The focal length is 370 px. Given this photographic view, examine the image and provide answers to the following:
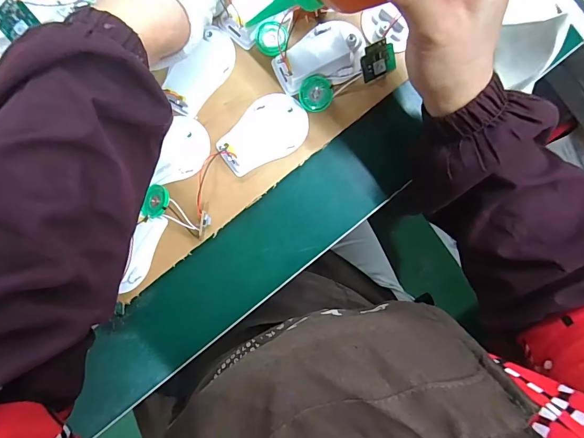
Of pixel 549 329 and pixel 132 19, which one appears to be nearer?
pixel 132 19

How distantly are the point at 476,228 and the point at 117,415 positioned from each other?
34.2 centimetres

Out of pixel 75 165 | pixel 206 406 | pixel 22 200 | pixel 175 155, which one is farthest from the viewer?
pixel 175 155

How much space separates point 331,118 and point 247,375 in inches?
8.49

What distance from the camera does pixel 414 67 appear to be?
0.755ft

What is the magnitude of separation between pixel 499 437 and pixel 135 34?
0.938 feet

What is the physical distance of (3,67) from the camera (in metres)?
0.186

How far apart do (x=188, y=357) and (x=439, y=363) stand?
21.3 centimetres

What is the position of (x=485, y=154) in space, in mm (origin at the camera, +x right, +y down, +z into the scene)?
(122, -41, 238)

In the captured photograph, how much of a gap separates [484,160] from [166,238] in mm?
250

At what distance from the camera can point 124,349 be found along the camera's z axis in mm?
326

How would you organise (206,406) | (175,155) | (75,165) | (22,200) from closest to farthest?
(22,200) → (75,165) → (206,406) → (175,155)

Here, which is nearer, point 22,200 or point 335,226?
point 22,200

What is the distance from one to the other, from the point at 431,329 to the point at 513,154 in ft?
0.406

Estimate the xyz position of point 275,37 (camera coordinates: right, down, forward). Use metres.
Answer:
(-0.015, -0.158, 0.321)

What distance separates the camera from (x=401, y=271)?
108.8 centimetres

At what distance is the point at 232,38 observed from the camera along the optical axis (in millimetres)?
320

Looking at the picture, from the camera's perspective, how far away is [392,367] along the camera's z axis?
0.224 m

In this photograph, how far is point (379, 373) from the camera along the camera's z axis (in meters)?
0.223

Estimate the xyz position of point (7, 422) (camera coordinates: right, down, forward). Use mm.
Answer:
(-126, 90, 159)

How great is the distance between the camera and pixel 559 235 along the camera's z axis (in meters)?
0.262

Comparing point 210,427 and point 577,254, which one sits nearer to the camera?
point 210,427

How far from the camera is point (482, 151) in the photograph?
9.40 inches
